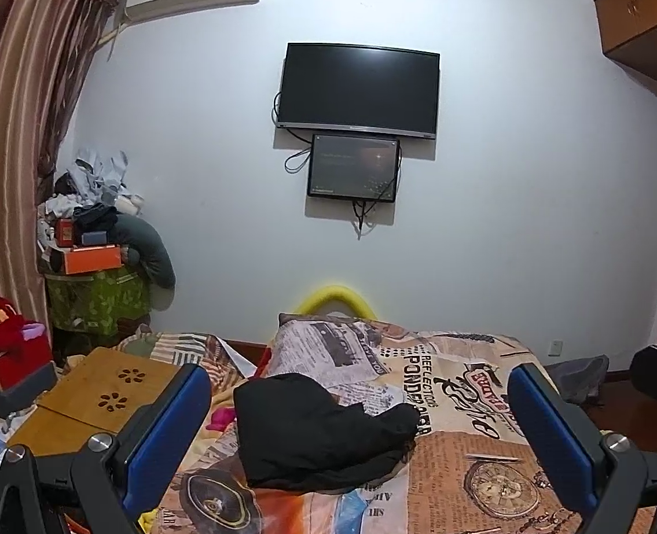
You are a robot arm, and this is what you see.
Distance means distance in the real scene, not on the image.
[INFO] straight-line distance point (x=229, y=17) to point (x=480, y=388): 2.0 meters
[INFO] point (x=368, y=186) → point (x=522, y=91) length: 1.0 meters
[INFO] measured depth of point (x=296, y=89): 1.5 meters
